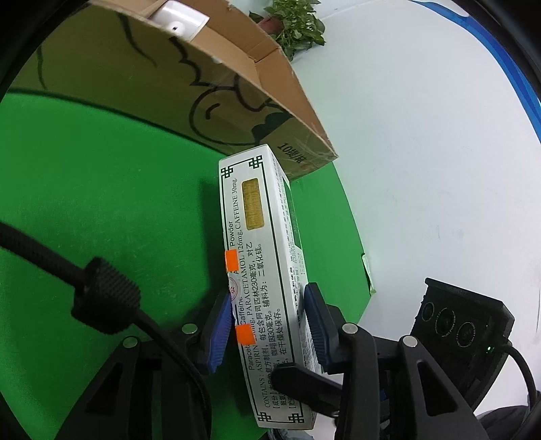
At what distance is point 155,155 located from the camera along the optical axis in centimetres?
10.7

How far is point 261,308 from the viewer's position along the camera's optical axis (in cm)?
10.5

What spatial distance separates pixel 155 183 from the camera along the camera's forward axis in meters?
0.104

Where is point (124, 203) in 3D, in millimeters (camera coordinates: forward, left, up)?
(85, 72, 15)

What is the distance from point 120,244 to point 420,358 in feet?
0.445

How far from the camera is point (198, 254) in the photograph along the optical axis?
116 mm

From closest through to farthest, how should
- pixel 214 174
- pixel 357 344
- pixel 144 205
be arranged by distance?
1. pixel 357 344
2. pixel 144 205
3. pixel 214 174

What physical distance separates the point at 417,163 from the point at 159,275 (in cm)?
84.7

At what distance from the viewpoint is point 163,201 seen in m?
0.105

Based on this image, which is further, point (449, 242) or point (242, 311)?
point (449, 242)

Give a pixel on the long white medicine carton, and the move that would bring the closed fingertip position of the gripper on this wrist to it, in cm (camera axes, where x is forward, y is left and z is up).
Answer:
(266, 284), offset (-2.5, 0.1, 0.8)

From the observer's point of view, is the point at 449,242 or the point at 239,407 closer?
the point at 239,407

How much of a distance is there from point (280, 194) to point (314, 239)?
14.8cm

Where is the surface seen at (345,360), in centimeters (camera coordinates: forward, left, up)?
(6.5, -2.8, -4.8)

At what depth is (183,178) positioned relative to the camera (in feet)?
0.398

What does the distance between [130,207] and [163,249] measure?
0.028 meters

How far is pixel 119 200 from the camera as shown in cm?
8.3

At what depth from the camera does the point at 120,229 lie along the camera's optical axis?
0.081 meters
